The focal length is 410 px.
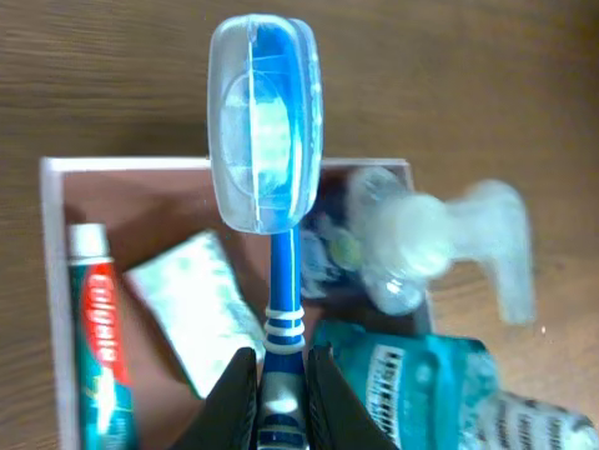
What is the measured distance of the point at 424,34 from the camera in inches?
16.53

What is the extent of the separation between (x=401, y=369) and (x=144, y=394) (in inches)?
5.93

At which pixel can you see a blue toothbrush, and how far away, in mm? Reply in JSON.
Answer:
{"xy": [265, 125], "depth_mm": 80}

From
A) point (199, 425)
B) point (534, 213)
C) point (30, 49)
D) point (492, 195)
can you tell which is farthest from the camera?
point (534, 213)

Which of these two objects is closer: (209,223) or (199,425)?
(199,425)

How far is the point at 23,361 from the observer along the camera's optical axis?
21.2 cm

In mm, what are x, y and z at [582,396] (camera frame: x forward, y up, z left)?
(472, -198, -325)

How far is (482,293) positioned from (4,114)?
41.7 cm

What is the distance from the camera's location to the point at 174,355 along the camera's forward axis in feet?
0.818

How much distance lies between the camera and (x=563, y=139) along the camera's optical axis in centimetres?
53.1

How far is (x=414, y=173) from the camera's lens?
384 mm

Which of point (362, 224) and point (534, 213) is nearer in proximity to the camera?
point (362, 224)

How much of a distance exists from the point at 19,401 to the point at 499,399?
24.0 centimetres

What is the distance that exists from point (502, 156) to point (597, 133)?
23.6 centimetres

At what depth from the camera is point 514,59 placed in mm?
499

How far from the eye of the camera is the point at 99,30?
0.256 metres

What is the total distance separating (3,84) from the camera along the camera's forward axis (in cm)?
22.4

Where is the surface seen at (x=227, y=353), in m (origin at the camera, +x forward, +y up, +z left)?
(0.237, -0.075, 0.042)
